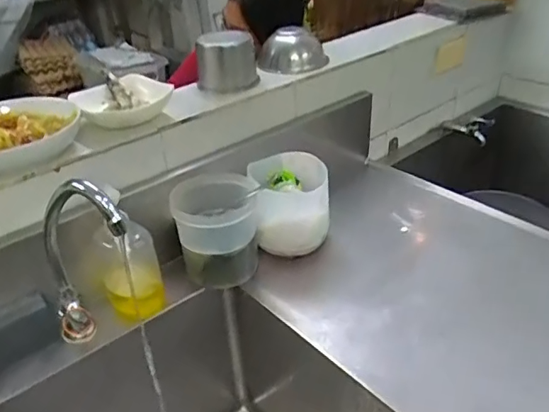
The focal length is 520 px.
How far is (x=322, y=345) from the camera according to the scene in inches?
29.40

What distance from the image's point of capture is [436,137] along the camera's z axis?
1282mm

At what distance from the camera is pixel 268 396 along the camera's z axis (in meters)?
1.00

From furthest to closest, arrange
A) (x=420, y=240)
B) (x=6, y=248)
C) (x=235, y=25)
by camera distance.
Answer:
(x=235, y=25), (x=420, y=240), (x=6, y=248)

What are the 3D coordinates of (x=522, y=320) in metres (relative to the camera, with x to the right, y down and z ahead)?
(0.424, 0.196, 0.876)

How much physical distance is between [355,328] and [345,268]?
22.1 cm

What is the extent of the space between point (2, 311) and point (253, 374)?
0.48 metres

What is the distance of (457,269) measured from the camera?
0.96 meters

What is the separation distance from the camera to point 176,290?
2.883 ft

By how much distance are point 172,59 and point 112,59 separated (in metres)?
0.48

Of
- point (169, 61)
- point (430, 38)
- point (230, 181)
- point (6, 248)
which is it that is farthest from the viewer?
point (169, 61)

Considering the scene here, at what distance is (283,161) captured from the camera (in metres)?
0.96

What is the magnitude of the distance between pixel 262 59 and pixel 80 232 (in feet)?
1.70

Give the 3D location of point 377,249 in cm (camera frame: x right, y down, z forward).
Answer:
(20.0, 8.4, 99.7)

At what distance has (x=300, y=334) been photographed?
0.78 meters

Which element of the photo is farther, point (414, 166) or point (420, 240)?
point (414, 166)

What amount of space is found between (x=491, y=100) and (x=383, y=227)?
0.70 metres

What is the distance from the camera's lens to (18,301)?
2.415ft

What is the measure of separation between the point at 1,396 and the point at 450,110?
45.28 inches

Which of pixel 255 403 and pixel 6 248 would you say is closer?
pixel 6 248

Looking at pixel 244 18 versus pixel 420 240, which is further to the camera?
pixel 244 18

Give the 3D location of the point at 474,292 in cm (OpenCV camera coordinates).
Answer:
(36.7, 15.8, 94.1)

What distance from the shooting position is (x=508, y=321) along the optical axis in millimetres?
889
